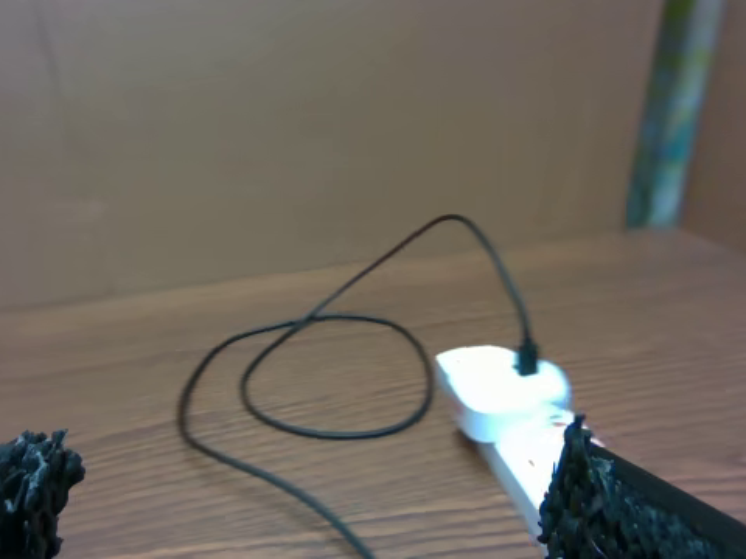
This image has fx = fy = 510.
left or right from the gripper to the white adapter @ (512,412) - Right.
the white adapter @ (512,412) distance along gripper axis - 171 mm.
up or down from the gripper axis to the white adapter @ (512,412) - Down.
